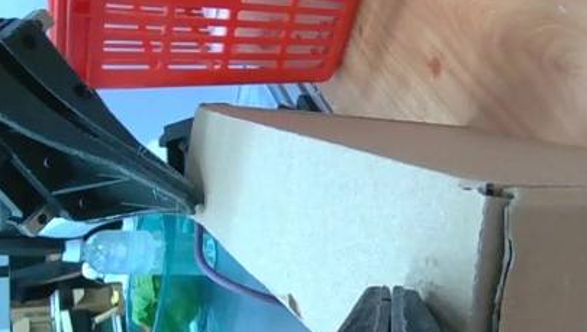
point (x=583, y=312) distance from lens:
12.2 cm.
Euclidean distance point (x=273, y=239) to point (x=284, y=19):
35.8 cm.
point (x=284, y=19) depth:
55.1 cm.
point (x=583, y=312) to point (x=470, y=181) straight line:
3.8 cm.
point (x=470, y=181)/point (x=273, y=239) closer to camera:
Point (x=470, y=181).
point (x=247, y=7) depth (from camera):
52.9 cm.
